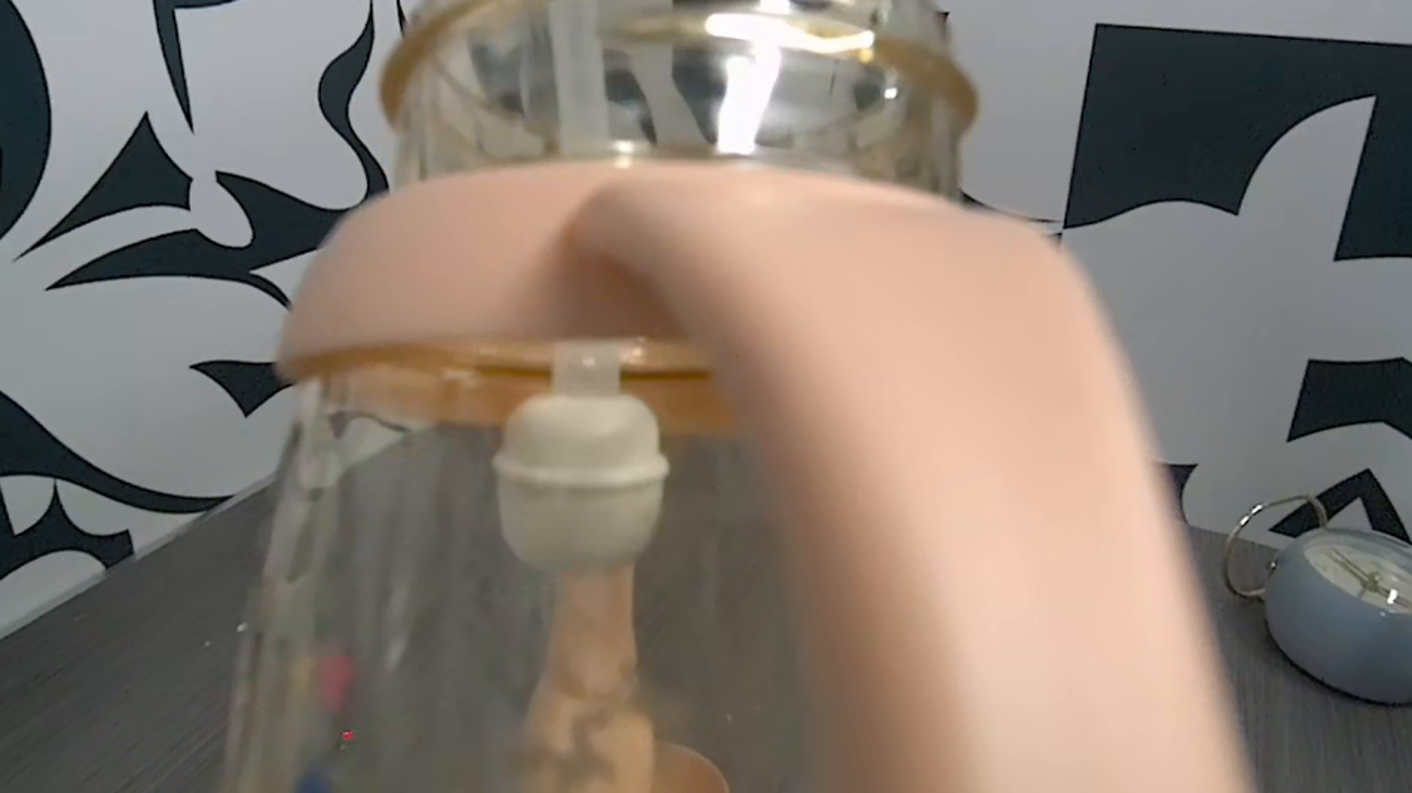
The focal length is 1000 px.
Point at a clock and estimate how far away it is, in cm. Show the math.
Location: (1356, 596)
Endpoints: (1307, 671), (1377, 532)
Span in the image = √((1377 − 1307)² + (671 − 532)²) = 156 px
True span ≈ 8.6 cm
Distance from the camera = focal length × true span / span in the image = 1000 × 8.6 / 156 = 55.1 cm
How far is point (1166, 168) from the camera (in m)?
0.683
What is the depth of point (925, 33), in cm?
7.7
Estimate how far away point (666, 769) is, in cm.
6.1
